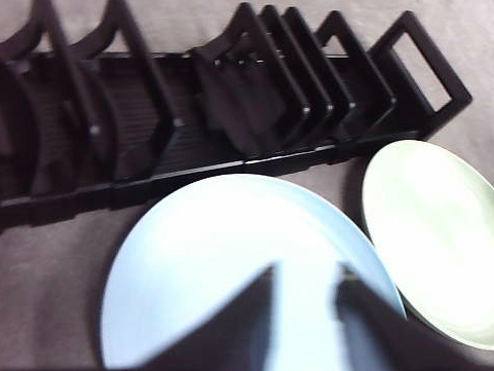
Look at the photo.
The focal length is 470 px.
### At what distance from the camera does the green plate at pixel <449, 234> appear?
44.5 centimeters.

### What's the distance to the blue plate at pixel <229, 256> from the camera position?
31.9 centimeters.

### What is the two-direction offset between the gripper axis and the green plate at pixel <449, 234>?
Right by 13.5 centimeters, down by 13.0 centimeters.

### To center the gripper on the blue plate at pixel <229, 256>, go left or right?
Left.

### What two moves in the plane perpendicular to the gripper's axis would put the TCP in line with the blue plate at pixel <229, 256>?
Left by 5.4 centimeters, down by 8.7 centimeters.

